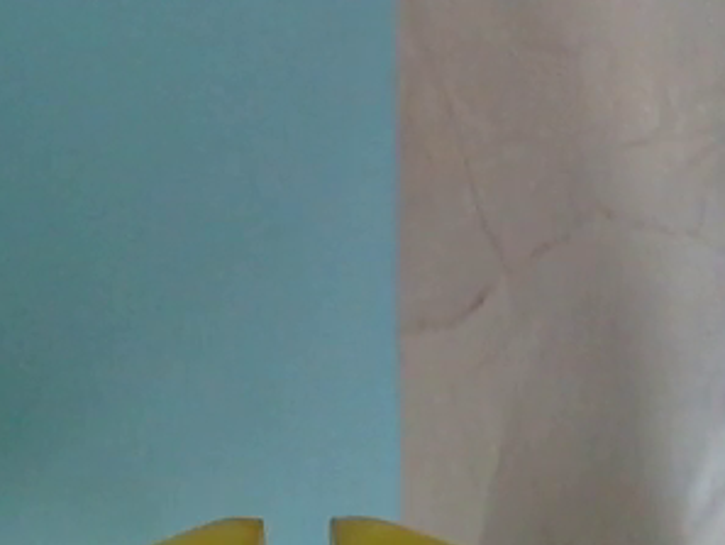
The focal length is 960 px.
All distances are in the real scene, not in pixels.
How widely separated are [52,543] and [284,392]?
1.65 inches

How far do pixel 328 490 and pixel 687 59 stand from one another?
0.461 feet

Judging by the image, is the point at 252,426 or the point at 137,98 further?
the point at 252,426

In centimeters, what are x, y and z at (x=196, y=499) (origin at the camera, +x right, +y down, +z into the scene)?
(-2.4, 3.3, 14.0)

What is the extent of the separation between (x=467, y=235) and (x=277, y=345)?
4.9 centimetres

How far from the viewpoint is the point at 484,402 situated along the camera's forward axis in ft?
0.646

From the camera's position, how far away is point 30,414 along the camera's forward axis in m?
0.114

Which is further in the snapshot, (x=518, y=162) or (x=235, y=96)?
(x=518, y=162)

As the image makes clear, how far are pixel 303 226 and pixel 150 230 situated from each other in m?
0.029

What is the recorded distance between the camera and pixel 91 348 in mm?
119

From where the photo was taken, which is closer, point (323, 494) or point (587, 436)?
point (323, 494)

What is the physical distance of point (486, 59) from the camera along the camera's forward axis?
170 millimetres

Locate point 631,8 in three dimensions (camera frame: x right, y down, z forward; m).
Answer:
(0.057, -0.057, 0.207)

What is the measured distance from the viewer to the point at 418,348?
17.5 centimetres

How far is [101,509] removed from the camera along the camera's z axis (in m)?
0.127

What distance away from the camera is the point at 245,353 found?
5.53 inches

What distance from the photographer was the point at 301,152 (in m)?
0.140

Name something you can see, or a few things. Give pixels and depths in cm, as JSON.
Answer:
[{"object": "paper", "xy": [59, 226], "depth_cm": 11.1}]
